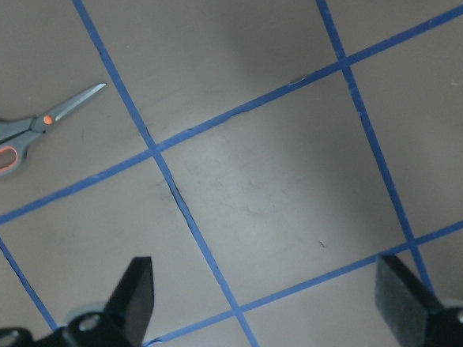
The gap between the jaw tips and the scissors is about 40.0 cm.
